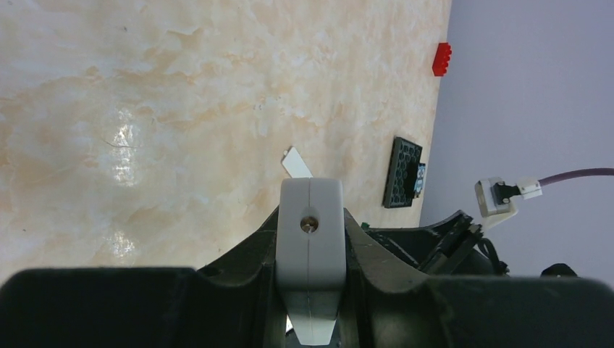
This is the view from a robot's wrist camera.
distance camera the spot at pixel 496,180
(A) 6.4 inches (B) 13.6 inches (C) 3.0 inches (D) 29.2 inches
B
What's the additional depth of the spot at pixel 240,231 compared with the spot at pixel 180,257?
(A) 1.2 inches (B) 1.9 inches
B
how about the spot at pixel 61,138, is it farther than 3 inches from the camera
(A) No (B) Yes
B
